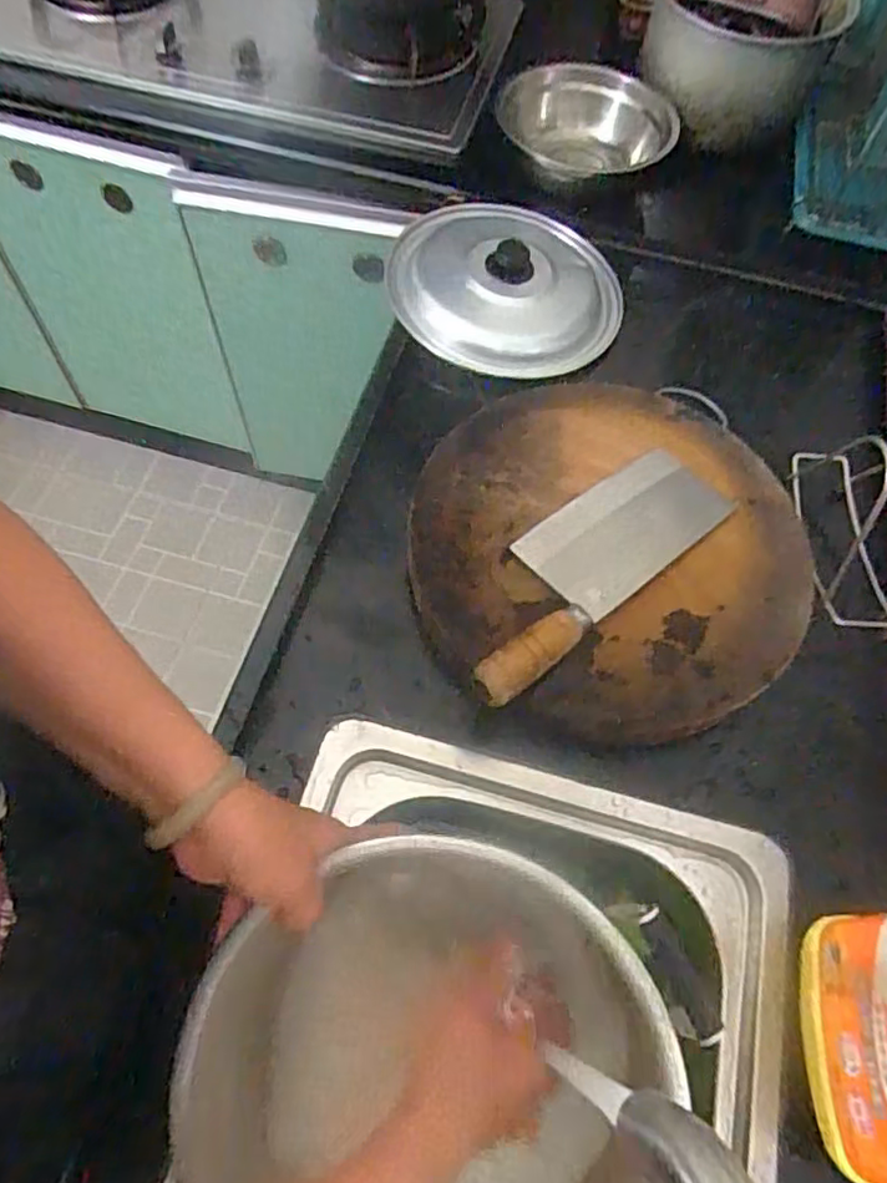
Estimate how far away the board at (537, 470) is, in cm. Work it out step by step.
Endpoints: (406, 563), (813, 563)
Physical size ≈ 35.7 cm
Size in pixels = 813 − 406 = 407 px
Focal length ≈ 730 px
Distance = focal length × physical size / size in pixels = 730 × 35.7 / 407 = 64.0 cm
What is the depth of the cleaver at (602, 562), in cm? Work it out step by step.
Endpoints: (474, 683), (708, 483)
Physical size ≈ 25.1 cm
Size in pixels = √((708 − 474)² + (683 − 483)²) = 308 px
Distance = focal length × physical size / size in pixels = 730 × 25.1 / 308 = 59.5 cm
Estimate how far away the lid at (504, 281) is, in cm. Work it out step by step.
Endpoints: (387, 292), (622, 292)
Physical size ≈ 26.0 cm
Size in pixels = 622 − 387 = 235 px
Distance = focal length × physical size / size in pixels = 730 × 26.0 / 235 = 80.8 cm
